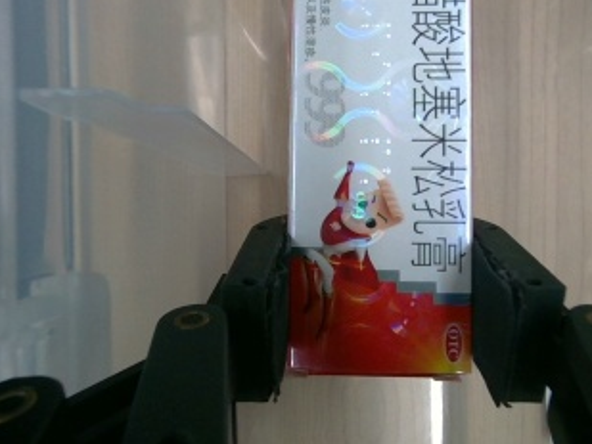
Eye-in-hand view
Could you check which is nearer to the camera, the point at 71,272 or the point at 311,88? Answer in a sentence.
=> Pretty sure it's the point at 311,88.
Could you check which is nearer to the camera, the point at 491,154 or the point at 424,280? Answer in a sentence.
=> Pretty sure it's the point at 424,280.
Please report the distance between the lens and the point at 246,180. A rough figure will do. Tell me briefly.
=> Approximately 16 cm.
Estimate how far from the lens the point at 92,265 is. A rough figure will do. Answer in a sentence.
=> It's about 16 cm away.
